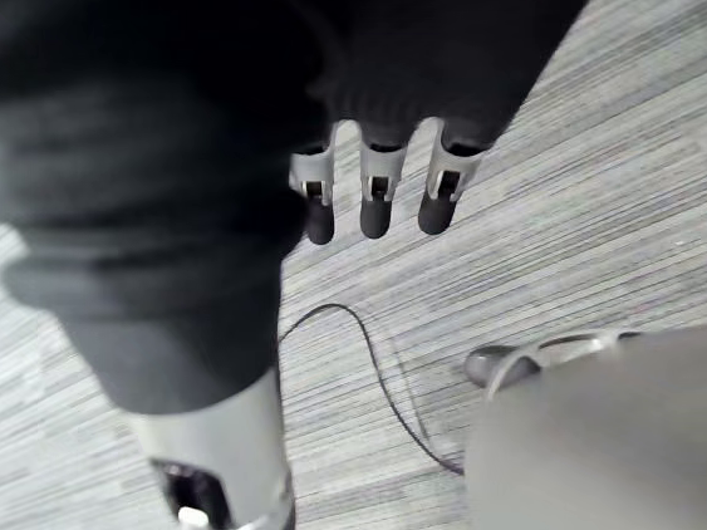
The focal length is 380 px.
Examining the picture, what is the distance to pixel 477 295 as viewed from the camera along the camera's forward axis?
576 millimetres

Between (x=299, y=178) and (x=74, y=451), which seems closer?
(x=299, y=178)

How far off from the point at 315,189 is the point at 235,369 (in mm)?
88

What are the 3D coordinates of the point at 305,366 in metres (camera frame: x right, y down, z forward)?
(-0.083, 0.181, 0.661)

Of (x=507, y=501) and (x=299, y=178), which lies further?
(x=299, y=178)

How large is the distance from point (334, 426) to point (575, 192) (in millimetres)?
520

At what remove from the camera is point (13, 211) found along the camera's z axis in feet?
0.153

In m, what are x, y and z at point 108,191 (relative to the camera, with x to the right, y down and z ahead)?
(-0.031, -0.009, 0.048)

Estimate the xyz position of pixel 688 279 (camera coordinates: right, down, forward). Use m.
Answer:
(0.432, 0.019, 0.482)

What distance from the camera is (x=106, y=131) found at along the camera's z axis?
4.5 cm

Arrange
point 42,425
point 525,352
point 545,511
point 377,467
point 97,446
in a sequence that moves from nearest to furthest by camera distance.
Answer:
point 545,511 → point 525,352 → point 377,467 → point 97,446 → point 42,425

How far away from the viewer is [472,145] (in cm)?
11.5

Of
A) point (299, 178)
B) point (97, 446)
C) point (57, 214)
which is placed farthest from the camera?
point (97, 446)

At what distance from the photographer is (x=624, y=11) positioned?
22.66 inches

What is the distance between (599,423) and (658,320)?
0.498 metres

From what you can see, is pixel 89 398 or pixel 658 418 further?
pixel 89 398

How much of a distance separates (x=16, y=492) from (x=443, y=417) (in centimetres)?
108.8

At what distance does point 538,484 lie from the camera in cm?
10.1

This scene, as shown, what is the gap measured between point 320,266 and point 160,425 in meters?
0.635

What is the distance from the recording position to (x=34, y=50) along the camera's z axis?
38 mm

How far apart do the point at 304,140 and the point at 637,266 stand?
0.588 meters

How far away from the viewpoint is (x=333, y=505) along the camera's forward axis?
0.588 meters

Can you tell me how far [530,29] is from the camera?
6.9cm
